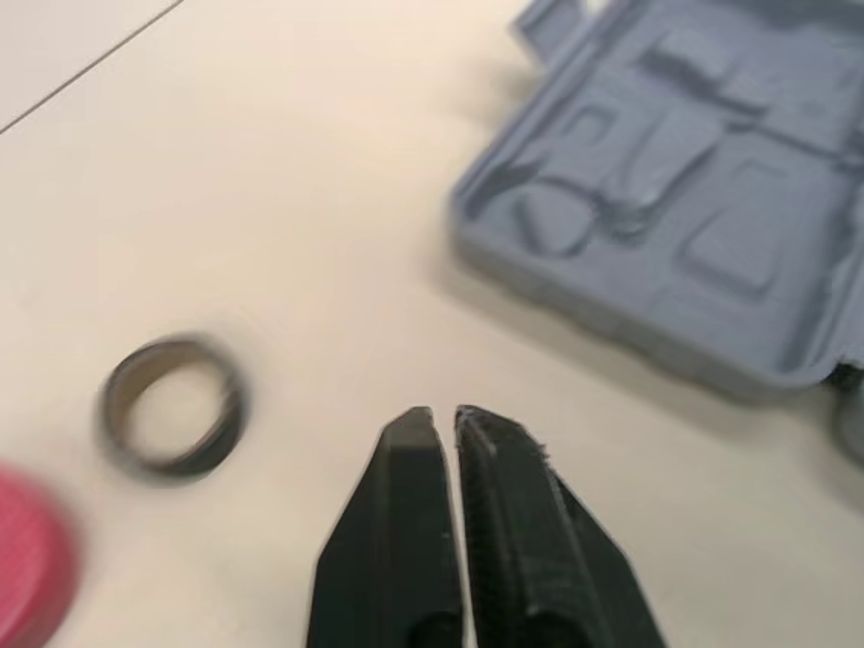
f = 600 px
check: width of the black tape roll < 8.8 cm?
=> Yes.
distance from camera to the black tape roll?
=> 18.3 cm.
